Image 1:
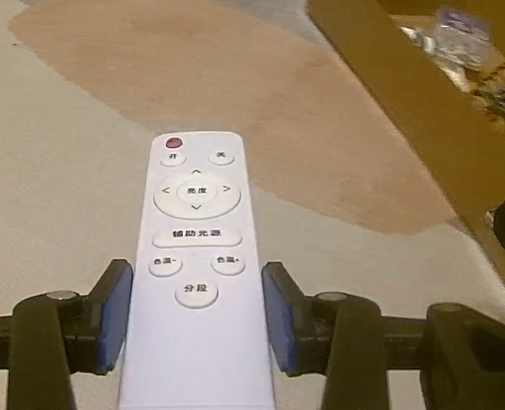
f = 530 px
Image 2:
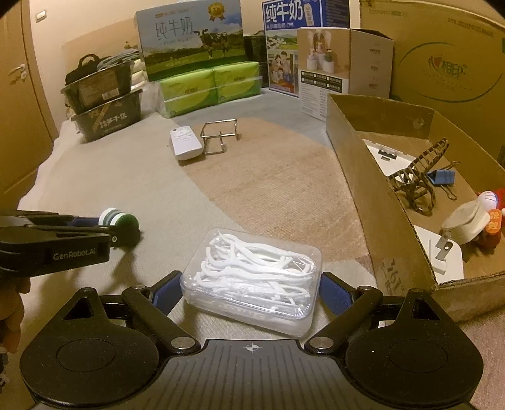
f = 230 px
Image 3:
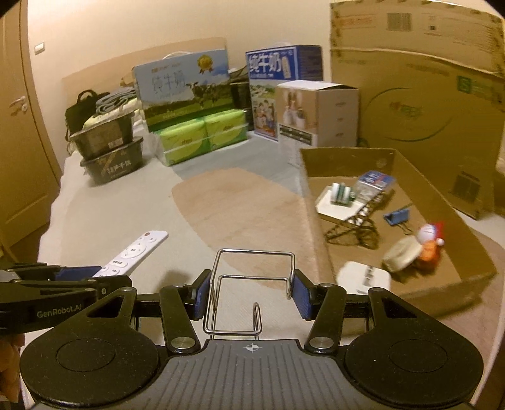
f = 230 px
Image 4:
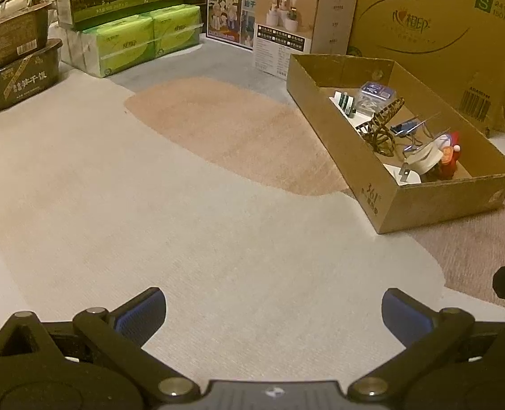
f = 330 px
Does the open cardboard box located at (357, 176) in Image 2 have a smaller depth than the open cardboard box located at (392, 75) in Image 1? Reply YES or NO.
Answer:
YES.
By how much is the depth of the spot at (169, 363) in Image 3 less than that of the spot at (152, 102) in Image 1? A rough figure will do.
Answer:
308 mm.
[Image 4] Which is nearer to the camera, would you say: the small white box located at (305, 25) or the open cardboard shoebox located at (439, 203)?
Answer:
The open cardboard shoebox.
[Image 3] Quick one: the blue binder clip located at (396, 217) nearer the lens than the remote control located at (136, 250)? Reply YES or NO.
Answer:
NO.
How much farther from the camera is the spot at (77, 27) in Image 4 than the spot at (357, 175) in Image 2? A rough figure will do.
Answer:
316 mm.
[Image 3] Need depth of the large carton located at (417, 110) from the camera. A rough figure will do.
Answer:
328 mm.
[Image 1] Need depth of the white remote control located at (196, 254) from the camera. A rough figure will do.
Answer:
153 mm.
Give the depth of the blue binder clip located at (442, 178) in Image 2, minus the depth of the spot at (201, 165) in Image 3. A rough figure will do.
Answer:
-356 mm.
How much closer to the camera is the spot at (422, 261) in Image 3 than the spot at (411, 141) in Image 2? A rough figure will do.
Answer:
91 mm.
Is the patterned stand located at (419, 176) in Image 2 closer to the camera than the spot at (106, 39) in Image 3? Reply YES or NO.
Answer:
YES.
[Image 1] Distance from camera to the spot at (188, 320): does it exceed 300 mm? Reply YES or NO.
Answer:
NO.
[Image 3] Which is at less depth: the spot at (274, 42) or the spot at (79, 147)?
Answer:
The spot at (79, 147).
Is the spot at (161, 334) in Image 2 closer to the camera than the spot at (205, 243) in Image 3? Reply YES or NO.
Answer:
YES.
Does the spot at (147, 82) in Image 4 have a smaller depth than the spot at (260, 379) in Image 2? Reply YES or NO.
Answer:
NO.
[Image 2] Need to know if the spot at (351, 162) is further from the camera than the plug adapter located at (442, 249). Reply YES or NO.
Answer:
YES.
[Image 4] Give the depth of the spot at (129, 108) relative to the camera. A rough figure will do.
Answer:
485 mm.
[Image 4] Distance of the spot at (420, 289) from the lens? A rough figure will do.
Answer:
278 mm.
